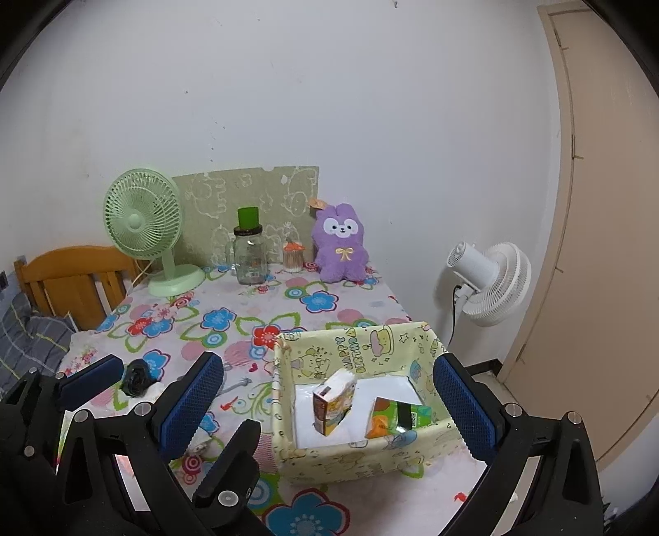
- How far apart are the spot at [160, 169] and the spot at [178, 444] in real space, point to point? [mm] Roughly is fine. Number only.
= 777
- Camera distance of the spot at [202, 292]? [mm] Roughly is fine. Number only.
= 579
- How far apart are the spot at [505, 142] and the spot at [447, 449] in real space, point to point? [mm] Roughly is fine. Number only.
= 984
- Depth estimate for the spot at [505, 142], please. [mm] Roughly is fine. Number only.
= 657
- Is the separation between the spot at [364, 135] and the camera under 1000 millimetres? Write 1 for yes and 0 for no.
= 1
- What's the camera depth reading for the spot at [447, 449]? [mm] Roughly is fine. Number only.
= 209
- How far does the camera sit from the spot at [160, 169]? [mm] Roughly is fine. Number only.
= 572
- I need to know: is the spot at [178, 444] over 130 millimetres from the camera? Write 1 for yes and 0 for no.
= 0
